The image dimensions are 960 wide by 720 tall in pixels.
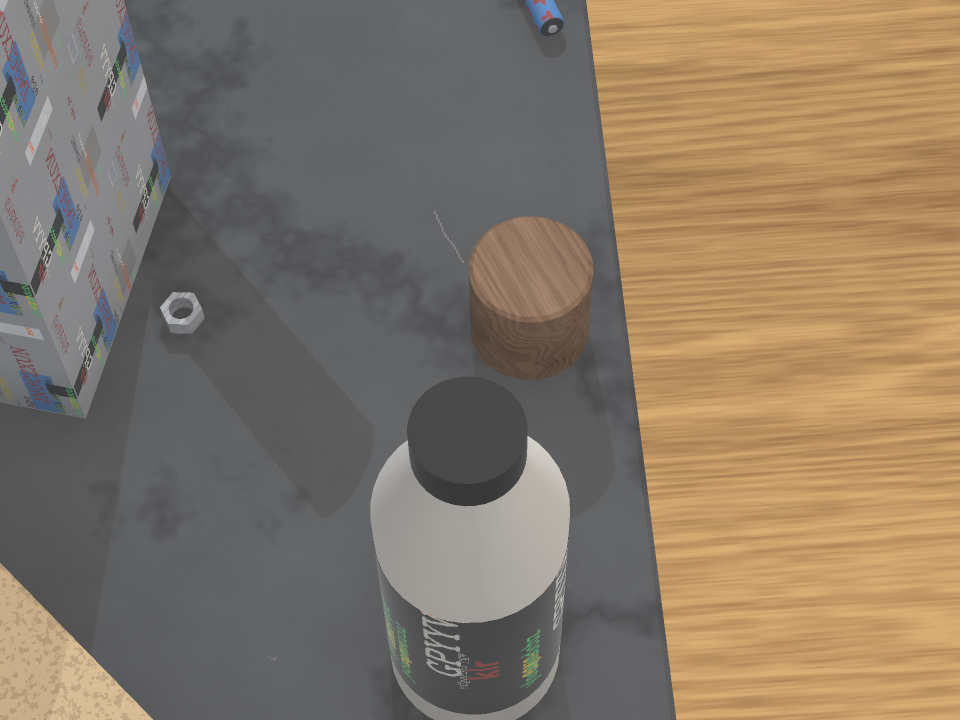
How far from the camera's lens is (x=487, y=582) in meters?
0.50

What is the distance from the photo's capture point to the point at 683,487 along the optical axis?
4.986ft

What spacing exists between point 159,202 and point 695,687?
33.78 inches

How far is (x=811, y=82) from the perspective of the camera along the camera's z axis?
1713 millimetres

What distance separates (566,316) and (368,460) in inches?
3.29

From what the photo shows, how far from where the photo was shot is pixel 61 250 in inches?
23.35

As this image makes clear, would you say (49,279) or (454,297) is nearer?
(49,279)

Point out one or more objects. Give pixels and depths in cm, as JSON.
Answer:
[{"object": "nut", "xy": [179, 303], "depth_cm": 66.7}]

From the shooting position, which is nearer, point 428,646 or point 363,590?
point 428,646

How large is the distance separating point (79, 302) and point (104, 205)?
0.03 m

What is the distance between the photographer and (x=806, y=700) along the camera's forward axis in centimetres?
143.3

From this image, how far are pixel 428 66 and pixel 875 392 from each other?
0.92 metres

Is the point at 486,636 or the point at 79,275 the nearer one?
the point at 486,636

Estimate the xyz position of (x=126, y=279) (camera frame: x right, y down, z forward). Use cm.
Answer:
(-12.4, -2.8, 66.5)

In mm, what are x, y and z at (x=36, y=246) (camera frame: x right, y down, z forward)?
(-133, -34, 571)

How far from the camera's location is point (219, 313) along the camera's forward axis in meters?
0.67

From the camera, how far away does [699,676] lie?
1.44m

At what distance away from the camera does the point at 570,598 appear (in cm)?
61.5
